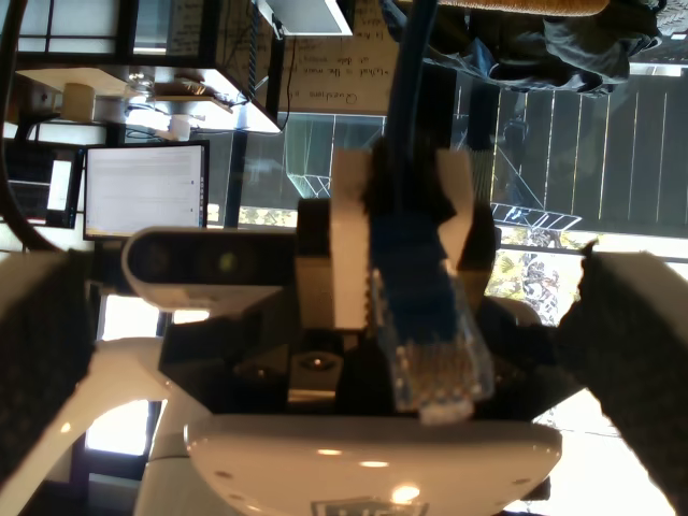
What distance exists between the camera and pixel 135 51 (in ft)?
8.56

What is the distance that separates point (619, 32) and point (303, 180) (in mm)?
1539

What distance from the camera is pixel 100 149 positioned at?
2344mm

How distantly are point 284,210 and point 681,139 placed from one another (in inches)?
73.57

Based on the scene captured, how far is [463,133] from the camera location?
305.0 cm

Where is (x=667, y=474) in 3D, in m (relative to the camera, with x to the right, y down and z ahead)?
(0.054, 0.035, 0.110)

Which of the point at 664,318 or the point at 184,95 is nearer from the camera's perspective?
the point at 664,318

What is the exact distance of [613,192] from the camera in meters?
3.14

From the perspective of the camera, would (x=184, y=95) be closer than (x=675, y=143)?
Yes

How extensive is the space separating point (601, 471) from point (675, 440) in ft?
12.48

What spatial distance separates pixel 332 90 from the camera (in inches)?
102.95

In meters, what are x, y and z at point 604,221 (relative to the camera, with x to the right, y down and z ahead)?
(1.259, -0.193, 3.153)

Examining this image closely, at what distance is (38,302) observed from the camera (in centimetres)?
10.6

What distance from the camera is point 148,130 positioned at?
7.919ft

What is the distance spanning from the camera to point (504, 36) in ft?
6.63

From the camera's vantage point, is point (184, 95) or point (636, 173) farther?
point (636, 173)

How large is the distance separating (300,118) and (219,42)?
103.2cm

